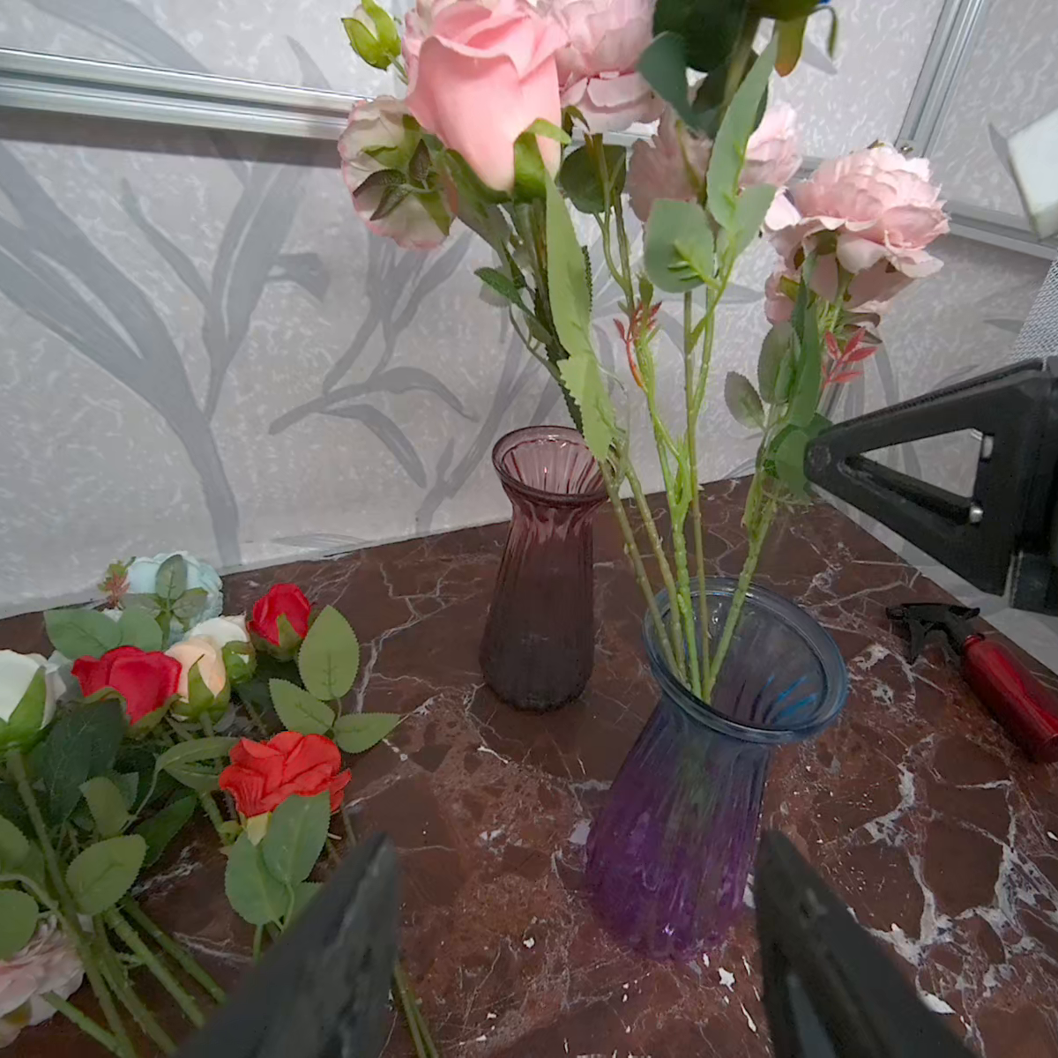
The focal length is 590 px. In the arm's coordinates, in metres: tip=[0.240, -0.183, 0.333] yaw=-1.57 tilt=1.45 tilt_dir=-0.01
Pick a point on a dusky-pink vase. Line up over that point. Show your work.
Dusky-pink vase: pixel (540, 586)
Spot straight below the gripper: below the picture
Error right in the picture ≈ 0.006 m
Error up in the picture ≈ 0.307 m
Picture right, in the arm's axes = (cos(yaw), sin(yaw)) = (cos(-1.57), sin(-1.57)) = (0.001, -1.000)
Picture up, in the arm's axes = (-sin(yaw), cos(yaw)) = (1.000, 0.001)
Move = error right · picture right + error up · picture up = 0.006 · (0.001, -1.000) + 0.307 · (1.000, 0.001) = (0.307, -0.006) m
Target = tip + move = (0.240, -0.183) + (0.307, -0.006) = (0.547, -0.189) m
Length of the move = √(0.307² + (-0.006)²) = 0.307 m
Lined up to begin with (within 0.02 m)? 0.307 ≥ 0.02, so no
